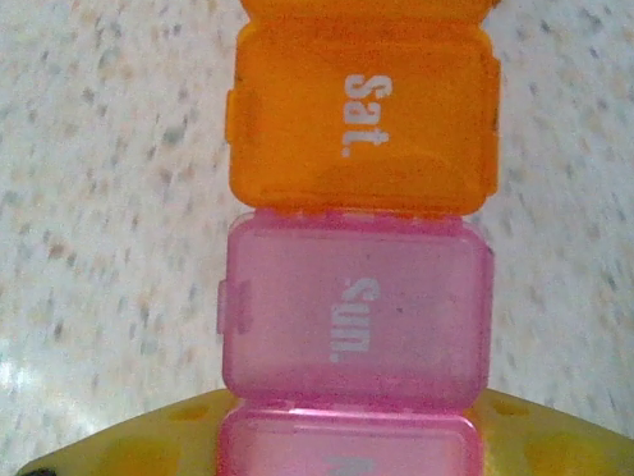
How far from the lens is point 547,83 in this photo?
0.384 feet

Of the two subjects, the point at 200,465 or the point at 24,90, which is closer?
the point at 200,465

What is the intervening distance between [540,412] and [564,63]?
0.274ft

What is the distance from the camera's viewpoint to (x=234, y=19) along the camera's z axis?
11.9cm

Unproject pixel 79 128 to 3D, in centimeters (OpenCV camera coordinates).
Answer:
(-5.7, -2.6, 12.1)

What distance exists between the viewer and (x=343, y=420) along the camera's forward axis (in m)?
0.072

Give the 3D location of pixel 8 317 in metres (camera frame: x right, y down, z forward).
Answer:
(-0.074, 0.019, 0.124)

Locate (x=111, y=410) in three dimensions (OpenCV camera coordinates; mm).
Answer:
(-50, 42, 124)

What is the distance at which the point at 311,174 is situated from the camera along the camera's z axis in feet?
0.238

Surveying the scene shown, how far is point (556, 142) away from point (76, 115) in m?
0.116

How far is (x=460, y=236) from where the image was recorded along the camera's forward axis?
0.232ft

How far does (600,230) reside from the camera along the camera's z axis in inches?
4.66

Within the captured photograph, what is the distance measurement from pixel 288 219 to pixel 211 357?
0.205 ft

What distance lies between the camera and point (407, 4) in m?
0.071

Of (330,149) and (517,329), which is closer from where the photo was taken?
(330,149)

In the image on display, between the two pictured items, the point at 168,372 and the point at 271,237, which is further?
the point at 168,372

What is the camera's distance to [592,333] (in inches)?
4.70

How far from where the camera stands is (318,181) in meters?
0.072

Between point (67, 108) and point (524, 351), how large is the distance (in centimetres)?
12.5

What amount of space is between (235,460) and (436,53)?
0.064 m

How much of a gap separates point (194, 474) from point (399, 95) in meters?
0.058
